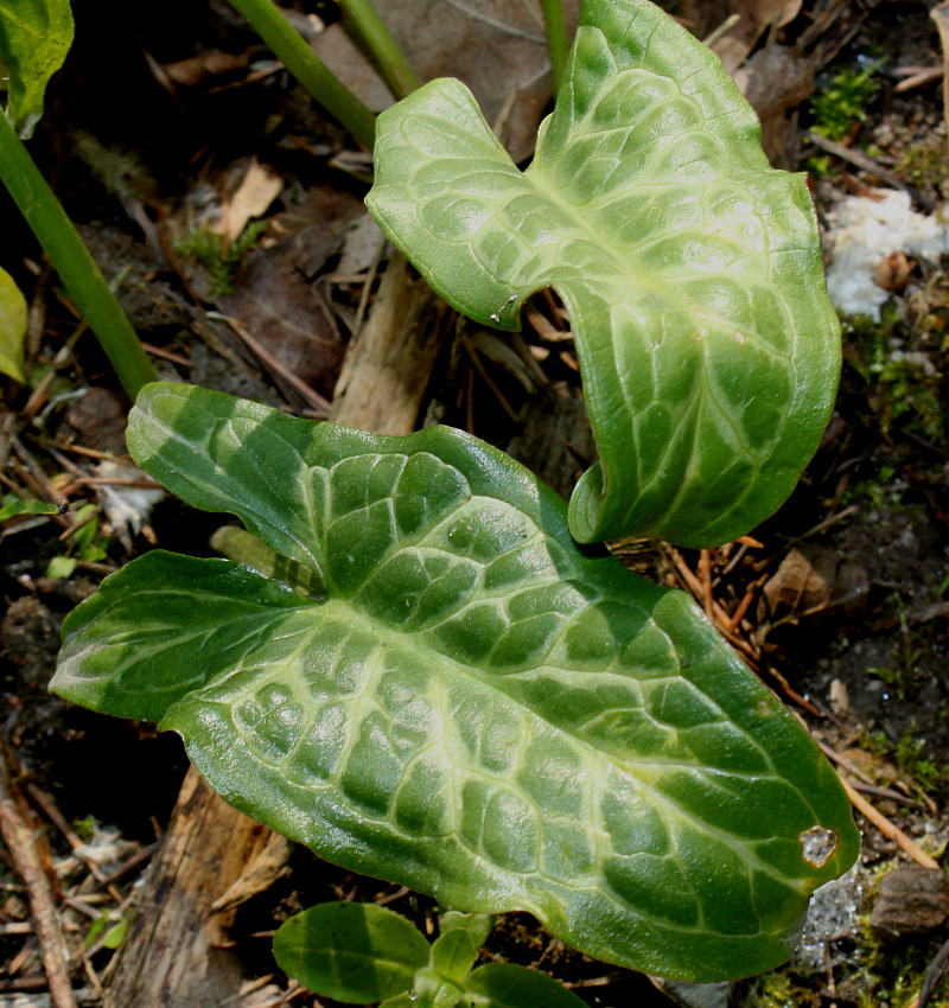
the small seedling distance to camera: 290 mm
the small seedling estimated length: 63 mm
